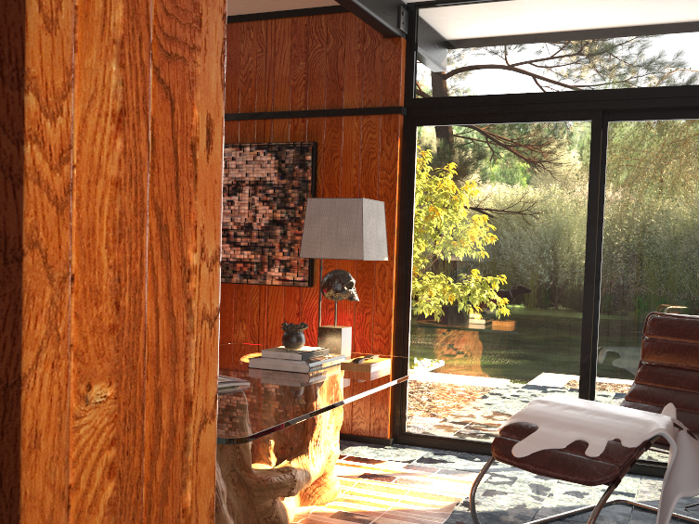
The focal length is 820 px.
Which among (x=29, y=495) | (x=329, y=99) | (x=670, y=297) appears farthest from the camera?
(x=329, y=99)

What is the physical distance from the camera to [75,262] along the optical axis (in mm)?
793

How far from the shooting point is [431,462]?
14.6 ft

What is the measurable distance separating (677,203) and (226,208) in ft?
8.58

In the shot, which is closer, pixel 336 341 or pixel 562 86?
pixel 336 341

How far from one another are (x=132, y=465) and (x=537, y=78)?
4.07m

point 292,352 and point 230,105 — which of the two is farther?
point 230,105

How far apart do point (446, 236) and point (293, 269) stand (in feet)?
3.09

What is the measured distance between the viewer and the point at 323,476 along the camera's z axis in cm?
359

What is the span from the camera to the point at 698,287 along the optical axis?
4.27 m

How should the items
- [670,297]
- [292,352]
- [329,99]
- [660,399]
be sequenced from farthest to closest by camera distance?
[329,99]
[670,297]
[660,399]
[292,352]

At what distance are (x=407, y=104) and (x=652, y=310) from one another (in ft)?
5.84

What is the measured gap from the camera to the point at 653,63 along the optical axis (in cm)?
432

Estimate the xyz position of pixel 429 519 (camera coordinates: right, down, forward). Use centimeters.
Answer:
(34, 110, 346)

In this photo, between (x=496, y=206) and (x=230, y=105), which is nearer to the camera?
(x=496, y=206)

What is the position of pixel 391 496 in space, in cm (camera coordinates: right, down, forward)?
(19, 109, 377)

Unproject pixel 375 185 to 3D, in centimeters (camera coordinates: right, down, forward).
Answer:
(15, -44, 483)

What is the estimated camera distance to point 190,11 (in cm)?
96

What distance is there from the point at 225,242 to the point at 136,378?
4313 millimetres

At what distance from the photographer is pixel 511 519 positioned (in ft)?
11.5

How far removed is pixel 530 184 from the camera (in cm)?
456

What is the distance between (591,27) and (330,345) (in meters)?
2.23

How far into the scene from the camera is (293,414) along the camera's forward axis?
8.01 feet
